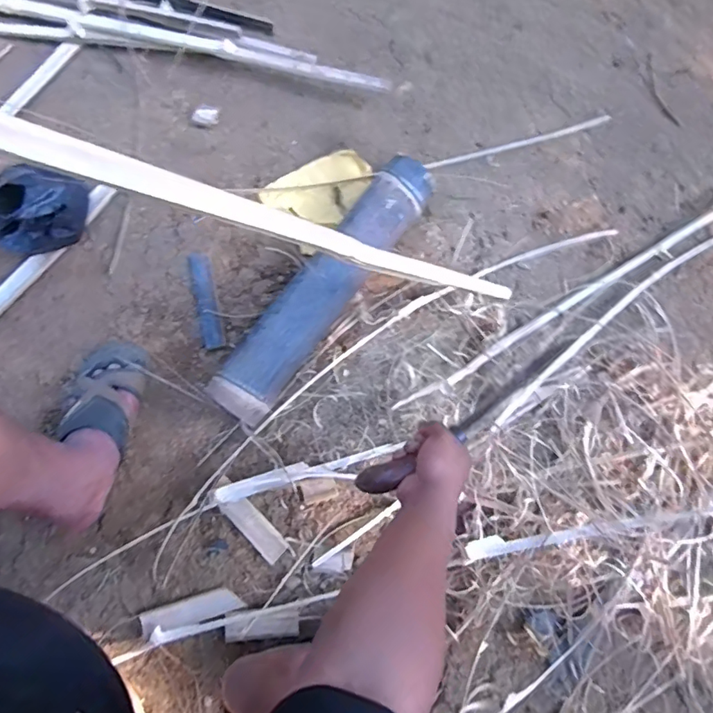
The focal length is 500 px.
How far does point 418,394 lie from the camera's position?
2.392 ft

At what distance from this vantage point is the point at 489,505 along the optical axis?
0.717 metres

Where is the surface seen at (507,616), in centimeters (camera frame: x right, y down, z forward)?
(20.8, 36.0, 69.4)

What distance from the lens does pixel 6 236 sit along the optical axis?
77.6cm

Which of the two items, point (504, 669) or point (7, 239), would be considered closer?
point (504, 669)

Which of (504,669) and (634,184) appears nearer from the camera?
(504,669)

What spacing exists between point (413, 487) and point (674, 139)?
2.658ft

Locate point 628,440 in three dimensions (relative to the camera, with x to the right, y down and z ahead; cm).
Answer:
(40.1, 12.4, 74.0)

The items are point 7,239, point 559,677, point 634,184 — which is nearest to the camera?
point 559,677

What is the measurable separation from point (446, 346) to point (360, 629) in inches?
19.04

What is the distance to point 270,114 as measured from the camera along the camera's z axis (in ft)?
2.990

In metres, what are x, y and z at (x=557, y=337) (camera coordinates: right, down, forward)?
(0.318, -0.030, 0.792)

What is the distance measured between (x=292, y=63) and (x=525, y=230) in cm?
51.6

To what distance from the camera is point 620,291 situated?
810 mm

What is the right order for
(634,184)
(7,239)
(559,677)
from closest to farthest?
(559,677) < (7,239) < (634,184)

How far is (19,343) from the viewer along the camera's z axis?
0.822 metres

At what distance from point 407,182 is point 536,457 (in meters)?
0.459

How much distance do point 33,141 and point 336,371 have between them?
0.519 m

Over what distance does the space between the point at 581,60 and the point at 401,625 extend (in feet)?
3.330

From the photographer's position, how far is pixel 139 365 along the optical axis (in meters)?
0.778

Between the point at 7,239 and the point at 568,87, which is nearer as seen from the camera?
the point at 7,239

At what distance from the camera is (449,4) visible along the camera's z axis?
978mm

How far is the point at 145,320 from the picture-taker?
0.815 meters
